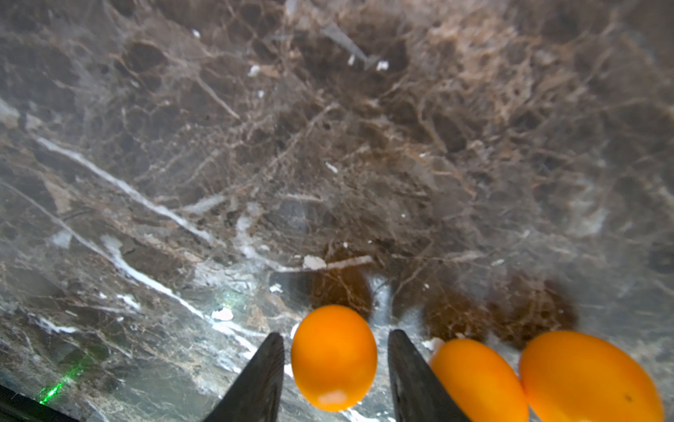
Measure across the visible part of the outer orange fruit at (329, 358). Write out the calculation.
Actual size ≈ 3.1 cm
Edges: (291, 358), (376, 358)
Size in pixels = 376 − 291 = 85 px
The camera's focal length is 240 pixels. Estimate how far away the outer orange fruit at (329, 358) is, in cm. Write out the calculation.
Depth = focal length × actual size ÷ size in pixels = 240 × 3.1 ÷ 85 = 8.8 cm
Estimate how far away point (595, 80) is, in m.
0.063
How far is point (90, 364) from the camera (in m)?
0.156
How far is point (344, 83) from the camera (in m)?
0.072
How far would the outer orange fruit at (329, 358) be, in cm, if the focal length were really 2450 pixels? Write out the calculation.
Depth = focal length × actual size ÷ size in pixels = 2450 × 3.1 ÷ 85 = 89.4 cm
